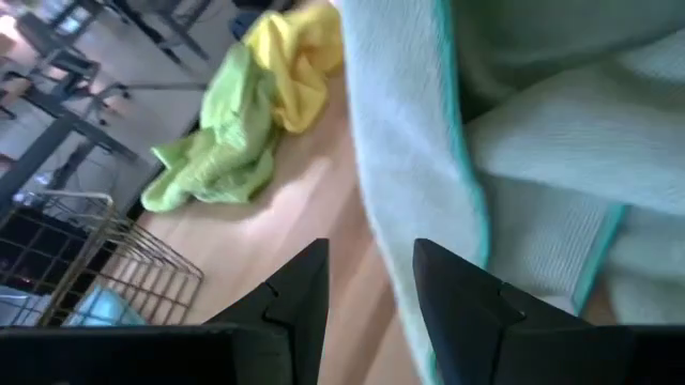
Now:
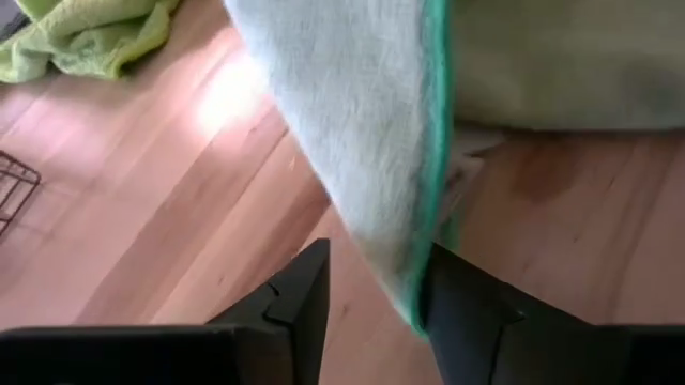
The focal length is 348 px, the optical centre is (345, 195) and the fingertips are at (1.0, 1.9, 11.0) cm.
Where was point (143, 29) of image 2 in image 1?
[258, 168]
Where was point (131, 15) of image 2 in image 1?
[248, 160]
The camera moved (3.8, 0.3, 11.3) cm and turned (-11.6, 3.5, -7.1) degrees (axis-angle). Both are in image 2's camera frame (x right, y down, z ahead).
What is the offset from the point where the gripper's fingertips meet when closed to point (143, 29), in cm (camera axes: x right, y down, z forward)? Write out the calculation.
Same point in image 1: (258, 168)
Lens distortion: small
With the camera's turn undone = (258, 168) rotated by (11.6, -3.5, 7.1) degrees = (240, 81)
Disparity in x = 240 - 143 = 97 px
Pixels from centre = 240 - 345 = -105 px
Depth = (focal length × move right - pixels from centre × move ahead) / disparity = (348 × 3.8 - (-105) × 11.3) / 97 = (1322.4 - (-1186.5)) / 97 = 2508.9 / 97 = 25.9 cm
Right of the camera ≈ -15.2 cm
Down from the camera ≈ -12.5 cm
From the fingertips = (right, down, depth) - fingertips = (-15.2, -12.5, 25.9) - (1.0, 1.9, 11.0) = (-16.2, -14.4, 14.9) cm
Would the fingertips close on that exact spot? no
